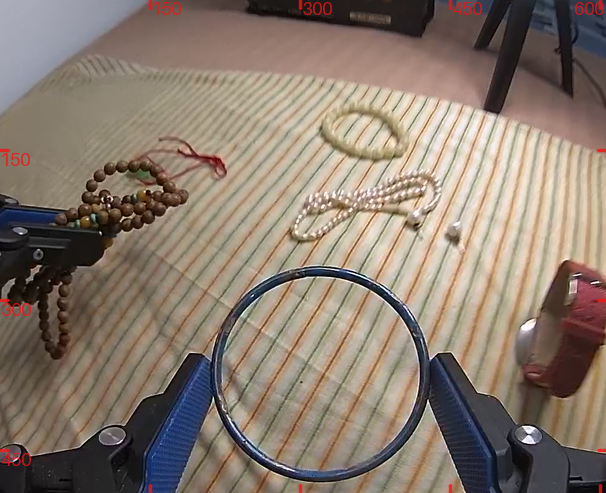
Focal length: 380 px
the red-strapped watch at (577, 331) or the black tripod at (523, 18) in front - the red-strapped watch
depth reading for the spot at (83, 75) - 36.8 centimetres
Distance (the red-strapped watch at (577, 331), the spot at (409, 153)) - 16.2 centimetres
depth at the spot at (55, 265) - 13.3 centimetres
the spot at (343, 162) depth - 24.0 centimetres
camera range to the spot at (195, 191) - 23.7 centimetres
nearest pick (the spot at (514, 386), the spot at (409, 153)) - the spot at (514, 386)
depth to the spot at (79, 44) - 43.6 centimetres
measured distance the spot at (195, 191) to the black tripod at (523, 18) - 28.0 centimetres
